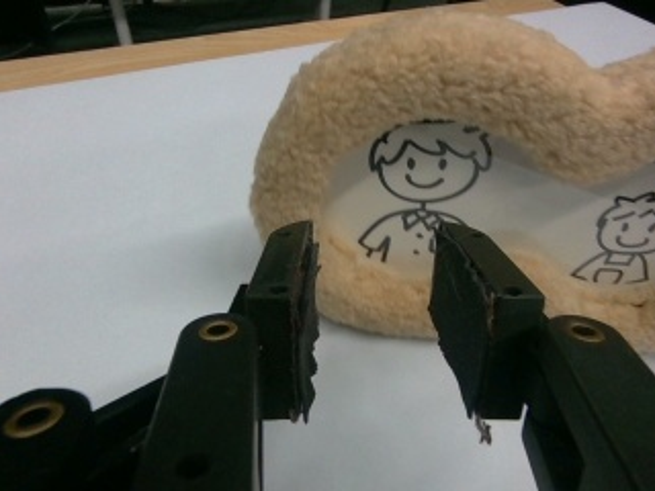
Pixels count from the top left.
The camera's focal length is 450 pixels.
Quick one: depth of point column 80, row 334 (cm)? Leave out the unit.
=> 19.0
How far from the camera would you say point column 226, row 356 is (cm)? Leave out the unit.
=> 6.5
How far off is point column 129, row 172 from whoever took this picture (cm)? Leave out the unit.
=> 26.3
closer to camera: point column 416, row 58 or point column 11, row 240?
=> point column 416, row 58
